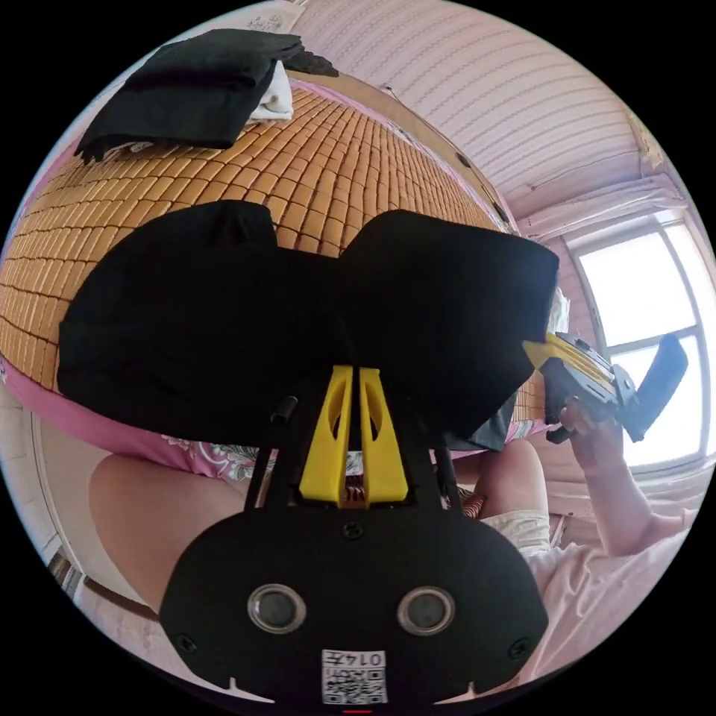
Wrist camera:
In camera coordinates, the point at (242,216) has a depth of 15.6 centimetres.
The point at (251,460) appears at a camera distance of 17.5 centimetres.
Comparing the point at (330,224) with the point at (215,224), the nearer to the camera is the point at (215,224).
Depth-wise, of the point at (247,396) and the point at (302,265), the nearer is the point at (247,396).
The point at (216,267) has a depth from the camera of 14.6 centimetres.
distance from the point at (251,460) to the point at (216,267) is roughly 18.1 centimetres
